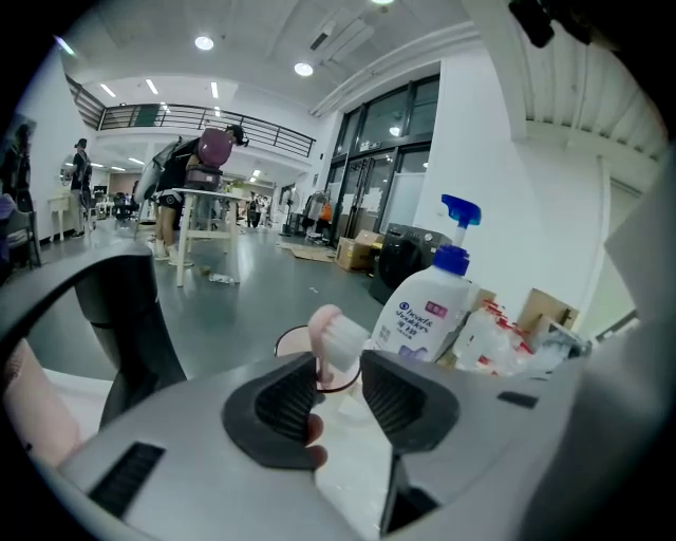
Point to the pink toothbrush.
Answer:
(332, 336)

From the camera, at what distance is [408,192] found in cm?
259.2

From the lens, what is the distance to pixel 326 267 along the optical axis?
7.924 feet

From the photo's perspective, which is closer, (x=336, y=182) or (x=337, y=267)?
(x=337, y=267)

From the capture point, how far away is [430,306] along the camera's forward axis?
5.59 inches

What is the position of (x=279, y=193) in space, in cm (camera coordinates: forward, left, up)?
(716.8, 299.5, 384.5)

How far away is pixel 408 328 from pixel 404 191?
313.8 centimetres

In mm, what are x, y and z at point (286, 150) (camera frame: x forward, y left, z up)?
(4376, 1750, 3994)

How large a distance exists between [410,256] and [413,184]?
1907mm

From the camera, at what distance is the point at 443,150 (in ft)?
5.643

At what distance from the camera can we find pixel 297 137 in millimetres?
4502

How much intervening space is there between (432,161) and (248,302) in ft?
9.420

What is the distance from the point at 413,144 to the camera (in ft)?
7.586

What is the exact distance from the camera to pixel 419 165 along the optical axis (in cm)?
240.0

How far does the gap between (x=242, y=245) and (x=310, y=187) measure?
134.83 inches

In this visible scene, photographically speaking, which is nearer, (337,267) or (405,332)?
(405,332)

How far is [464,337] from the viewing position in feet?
3.709

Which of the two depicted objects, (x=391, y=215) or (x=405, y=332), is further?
(x=391, y=215)
